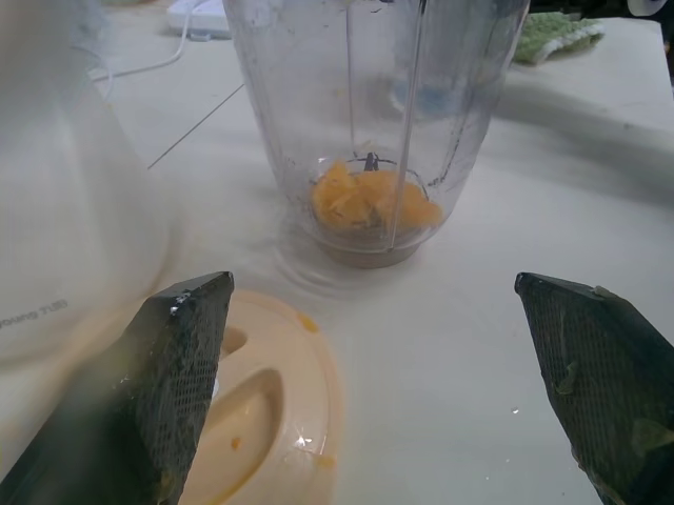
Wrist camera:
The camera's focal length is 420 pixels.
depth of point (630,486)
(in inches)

2.4 in

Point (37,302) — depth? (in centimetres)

18.5 cm

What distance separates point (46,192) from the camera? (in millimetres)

167 mm

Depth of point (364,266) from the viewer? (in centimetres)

23.7 cm

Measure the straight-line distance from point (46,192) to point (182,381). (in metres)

0.141 m

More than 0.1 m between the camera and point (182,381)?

no

